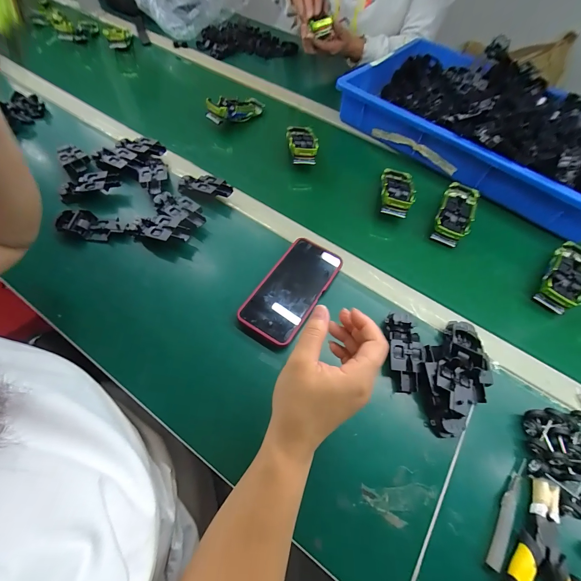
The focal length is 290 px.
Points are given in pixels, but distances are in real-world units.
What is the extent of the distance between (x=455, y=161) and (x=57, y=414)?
660 mm

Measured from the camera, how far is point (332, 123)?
0.65 meters

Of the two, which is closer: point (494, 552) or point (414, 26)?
point (494, 552)

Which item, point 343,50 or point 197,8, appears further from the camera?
point 197,8

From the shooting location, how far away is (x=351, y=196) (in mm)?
772

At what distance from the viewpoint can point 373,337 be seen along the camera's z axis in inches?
9.53

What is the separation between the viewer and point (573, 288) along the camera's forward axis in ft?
1.37

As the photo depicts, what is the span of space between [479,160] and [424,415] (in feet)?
1.41

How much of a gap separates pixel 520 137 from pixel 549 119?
50 mm

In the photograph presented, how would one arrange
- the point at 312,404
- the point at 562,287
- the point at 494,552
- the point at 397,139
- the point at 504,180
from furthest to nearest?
the point at 397,139
the point at 504,180
the point at 562,287
the point at 494,552
the point at 312,404

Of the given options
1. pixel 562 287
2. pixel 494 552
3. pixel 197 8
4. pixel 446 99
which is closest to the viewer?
pixel 494 552

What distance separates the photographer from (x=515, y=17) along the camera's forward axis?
0.88 meters

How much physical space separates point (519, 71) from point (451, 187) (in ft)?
0.96

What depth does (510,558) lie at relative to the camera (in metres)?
0.27

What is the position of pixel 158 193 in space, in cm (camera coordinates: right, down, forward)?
(-21.3, -15.7, 46.5)

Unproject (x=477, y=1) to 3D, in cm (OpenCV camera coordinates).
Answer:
(46.8, -72.4, 71.9)

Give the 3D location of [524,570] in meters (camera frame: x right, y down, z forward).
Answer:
(0.214, 0.255, 0.262)

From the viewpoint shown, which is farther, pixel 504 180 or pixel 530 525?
pixel 504 180

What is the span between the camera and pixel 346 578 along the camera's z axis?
0.867 ft

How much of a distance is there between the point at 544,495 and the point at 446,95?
761mm

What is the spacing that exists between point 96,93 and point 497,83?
1.04 m

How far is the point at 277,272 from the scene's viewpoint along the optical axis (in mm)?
422

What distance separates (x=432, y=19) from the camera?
2.185 ft
